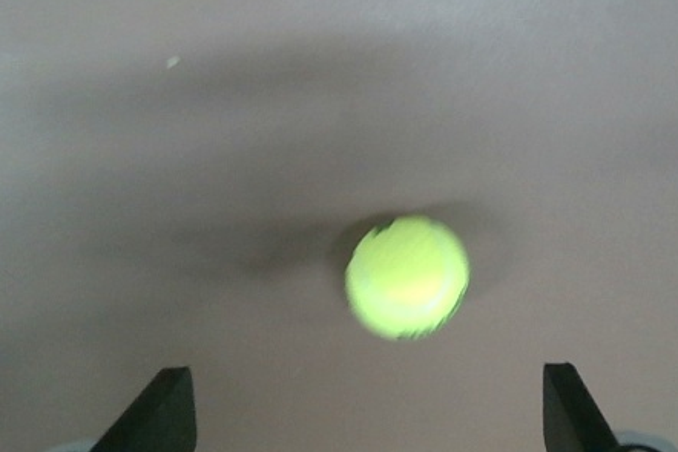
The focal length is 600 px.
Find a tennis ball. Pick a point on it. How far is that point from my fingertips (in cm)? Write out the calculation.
Where the fingertips would meet: at (369, 376), depth ≈ 16.4 cm
Tennis ball: at (410, 265), depth ≈ 32.0 cm
Forward = object depth - fingertip depth = 32.0 - 16.4 = 15.6 cm
Right of the fingertips ≈ 1.2 cm
Down from the fingertips ≈ -0.3 cm
Straight-line distance = √(forward² + right² + down²) = √(15.6² + 1.2² + (-0.3)²) = 15.6 cm
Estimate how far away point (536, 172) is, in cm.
36.9
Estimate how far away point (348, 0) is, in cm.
34.2
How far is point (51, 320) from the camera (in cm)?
37.1
